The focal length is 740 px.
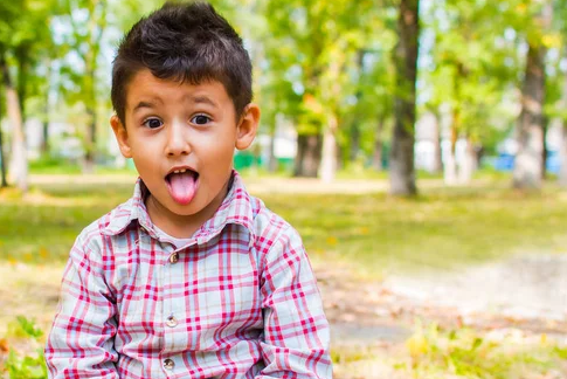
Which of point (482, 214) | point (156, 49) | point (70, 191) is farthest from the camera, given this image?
point (70, 191)

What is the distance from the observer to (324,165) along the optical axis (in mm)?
26666

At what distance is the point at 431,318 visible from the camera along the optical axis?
4.71m

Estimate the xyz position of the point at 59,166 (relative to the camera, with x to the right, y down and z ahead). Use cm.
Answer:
(-1130, -115, 3699)

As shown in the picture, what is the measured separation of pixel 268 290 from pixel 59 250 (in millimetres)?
5398

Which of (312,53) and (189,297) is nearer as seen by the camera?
(189,297)

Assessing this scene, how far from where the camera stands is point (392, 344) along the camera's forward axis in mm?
3878

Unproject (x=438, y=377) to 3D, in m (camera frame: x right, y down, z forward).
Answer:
(0.68, 0.83, 3.25)

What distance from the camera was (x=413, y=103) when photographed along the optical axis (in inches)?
607

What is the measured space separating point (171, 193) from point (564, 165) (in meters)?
25.2

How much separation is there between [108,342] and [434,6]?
17.5 meters

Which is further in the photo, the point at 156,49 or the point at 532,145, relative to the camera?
the point at 532,145

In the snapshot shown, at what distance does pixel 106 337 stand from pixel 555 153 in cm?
7290

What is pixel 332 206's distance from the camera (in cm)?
1344

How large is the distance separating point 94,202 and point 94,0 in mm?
6305

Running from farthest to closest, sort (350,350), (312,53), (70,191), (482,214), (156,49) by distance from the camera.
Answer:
(312,53) > (70,191) > (482,214) > (350,350) > (156,49)

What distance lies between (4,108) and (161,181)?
28.0 m

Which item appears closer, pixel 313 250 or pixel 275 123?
pixel 313 250

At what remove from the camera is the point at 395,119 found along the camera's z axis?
1559 centimetres

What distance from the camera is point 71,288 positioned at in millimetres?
1914

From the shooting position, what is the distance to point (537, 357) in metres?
3.69

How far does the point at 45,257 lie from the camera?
6.40 metres

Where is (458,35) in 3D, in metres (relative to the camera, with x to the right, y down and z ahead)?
(5.08, -4.46, 21.68)
